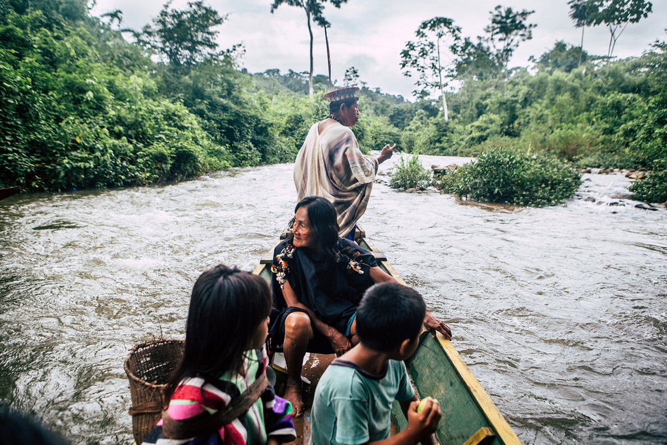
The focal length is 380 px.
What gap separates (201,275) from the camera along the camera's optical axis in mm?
1109

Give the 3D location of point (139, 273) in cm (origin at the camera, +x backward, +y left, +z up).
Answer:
(-466, 236, -63)

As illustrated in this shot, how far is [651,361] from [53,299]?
17.8 feet

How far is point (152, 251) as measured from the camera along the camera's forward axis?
5.49m

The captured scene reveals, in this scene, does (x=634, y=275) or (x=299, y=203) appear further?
(x=634, y=275)

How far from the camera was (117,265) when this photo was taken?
4883 mm

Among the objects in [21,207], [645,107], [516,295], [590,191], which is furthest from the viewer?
[645,107]

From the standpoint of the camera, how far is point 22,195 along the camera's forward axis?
24.6 feet

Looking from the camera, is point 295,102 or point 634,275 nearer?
point 634,275

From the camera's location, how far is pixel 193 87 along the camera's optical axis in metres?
15.8

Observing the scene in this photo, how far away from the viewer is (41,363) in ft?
9.28

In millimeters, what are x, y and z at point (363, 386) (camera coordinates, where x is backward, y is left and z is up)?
(-1194, -93, -513)

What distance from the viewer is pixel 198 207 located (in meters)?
8.34

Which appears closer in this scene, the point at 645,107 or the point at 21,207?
the point at 21,207

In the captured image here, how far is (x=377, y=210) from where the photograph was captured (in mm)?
8859

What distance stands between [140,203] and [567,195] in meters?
9.67

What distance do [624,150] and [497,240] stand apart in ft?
33.3

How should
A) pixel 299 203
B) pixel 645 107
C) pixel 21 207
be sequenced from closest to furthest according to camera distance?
pixel 299 203 → pixel 21 207 → pixel 645 107

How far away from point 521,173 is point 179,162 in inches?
366

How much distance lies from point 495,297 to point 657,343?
1.40m

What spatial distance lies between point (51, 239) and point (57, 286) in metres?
1.80

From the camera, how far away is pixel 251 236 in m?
6.45

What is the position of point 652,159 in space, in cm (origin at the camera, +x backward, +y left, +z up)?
(-1133, -946, 188)
